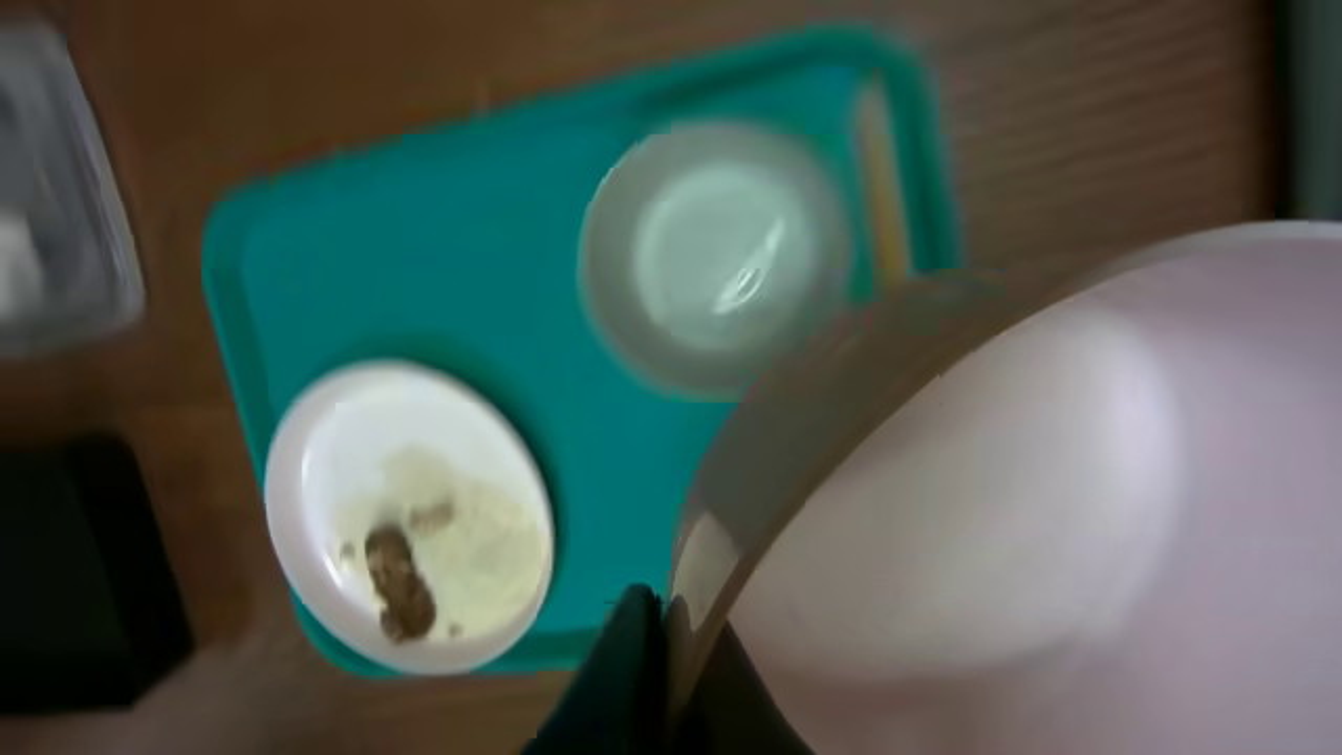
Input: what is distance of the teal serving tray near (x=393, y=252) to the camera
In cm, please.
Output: 38.4
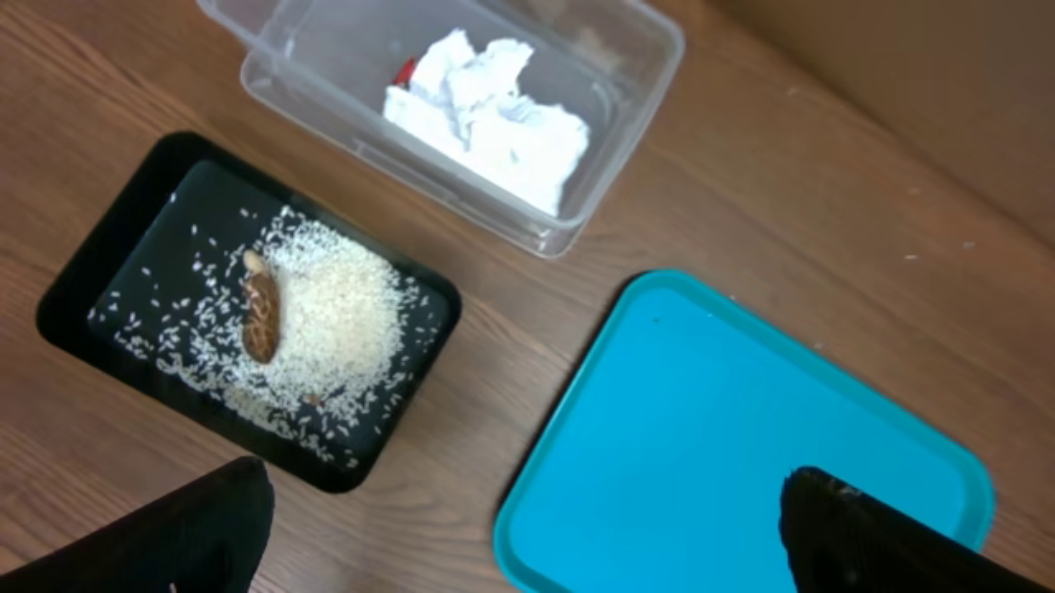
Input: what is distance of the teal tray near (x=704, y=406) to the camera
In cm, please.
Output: 48.5
